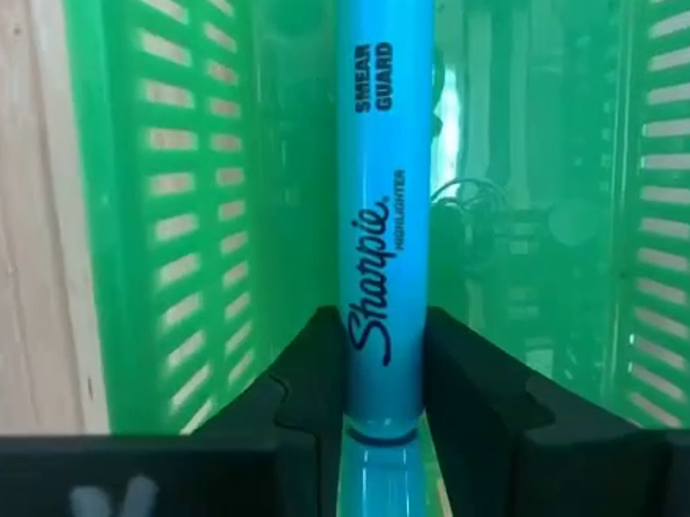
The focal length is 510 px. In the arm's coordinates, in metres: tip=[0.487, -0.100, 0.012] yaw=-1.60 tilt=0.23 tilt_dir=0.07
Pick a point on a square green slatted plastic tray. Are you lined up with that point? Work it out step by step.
Square green slatted plastic tray: at (220, 187)
Where the gripper would land: (380, 322)
Offset right in the picture ≈ -0.038 m
Offset up in the picture ≈ 0.028 m
Picture right, in the arm's axes = (cos(yaw), sin(yaw)) = (cos(-1.60), sin(-1.60)) = (-0.029, -1.000)
Picture up, in the arm's axes = (-sin(yaw), cos(yaw)) = (1.000, -0.029)
Move = offset right × picture right + offset up × picture up = -0.038 × (-0.029, -1.000) + 0.028 × (1.000, -0.029) = (0.029, 0.037) m
New position = tip + move = (0.487, -0.100) + (0.029, 0.037) = (0.516, -0.063) m
Distance to move = √(0.029² + 0.037²) = 0.047 m
Lined up (within 0.02 m)? 0.047 ≥ 0.02, so no
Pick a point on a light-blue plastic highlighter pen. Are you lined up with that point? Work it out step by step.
Light-blue plastic highlighter pen: at (387, 201)
Where the gripper would land: (380, 322)
Offset right in the picture ≈ -0.001 m
Offset up in the picture ≈ 0.026 m
Picture right, in the arm's axes = (cos(yaw), sin(yaw)) = (cos(-1.60), sin(-1.60)) = (-0.029, -1.000)
Picture up, in the arm's axes = (-sin(yaw), cos(yaw)) = (1.000, -0.029)
Move = offset right × picture right + offset up × picture up = -0.001 × (-0.029, -1.000) + 0.026 × (1.000, -0.029) = (0.026, 0.000) m
New position = tip + move = (0.487, -0.100) + (0.026, 0.000) = (0.513, -0.100) m
Distance to move = √(0.026² + 0.000²) = 0.026 m
Lined up (within 0.02 m)? 0.026 ≥ 0.02, so no
